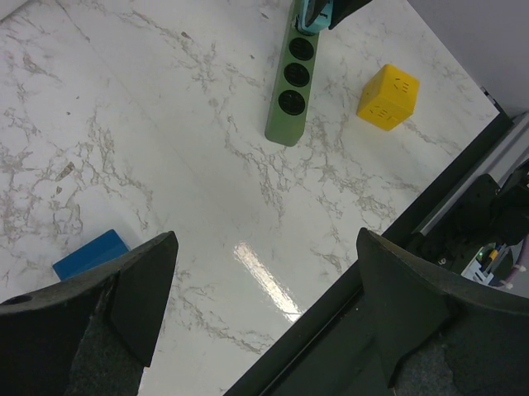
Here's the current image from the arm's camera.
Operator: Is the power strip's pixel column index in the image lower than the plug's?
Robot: no
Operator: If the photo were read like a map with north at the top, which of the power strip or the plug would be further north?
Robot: the power strip
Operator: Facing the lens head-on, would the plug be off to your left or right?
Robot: right
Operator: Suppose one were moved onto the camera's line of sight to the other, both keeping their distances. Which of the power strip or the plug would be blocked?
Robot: the power strip
